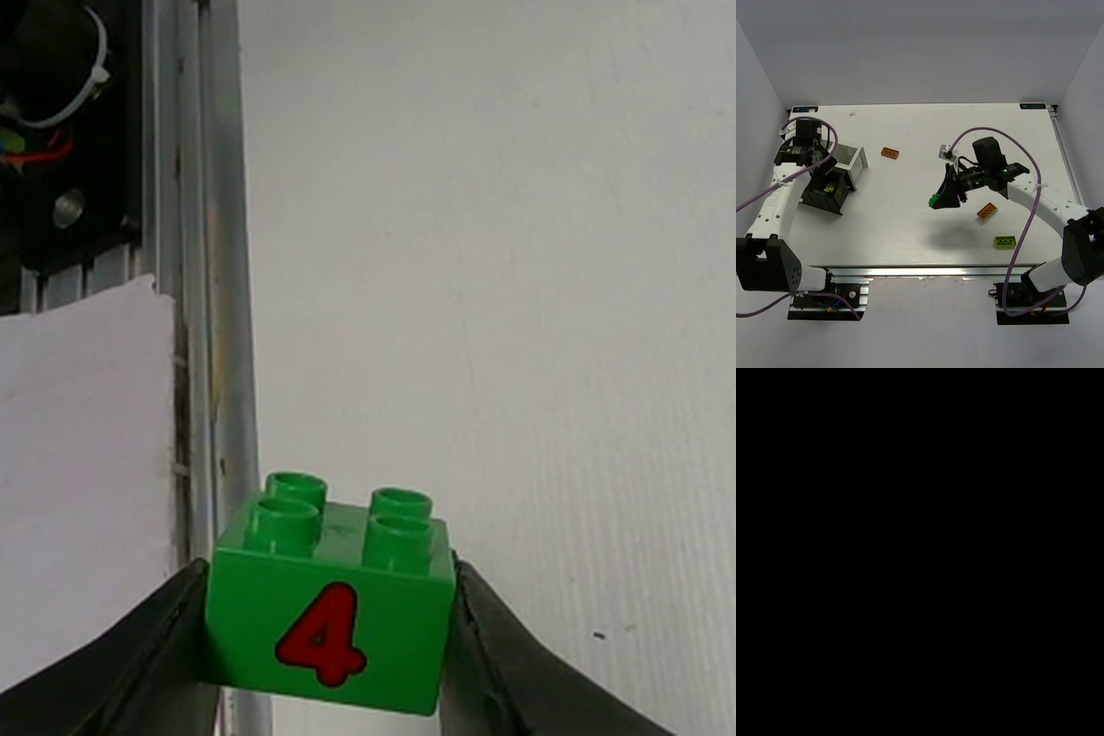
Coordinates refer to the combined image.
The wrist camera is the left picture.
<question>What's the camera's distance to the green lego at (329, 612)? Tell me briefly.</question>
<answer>Close to 12.3 centimeters.</answer>
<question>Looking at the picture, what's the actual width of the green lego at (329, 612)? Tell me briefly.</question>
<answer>Maybe 3.1 centimeters.</answer>
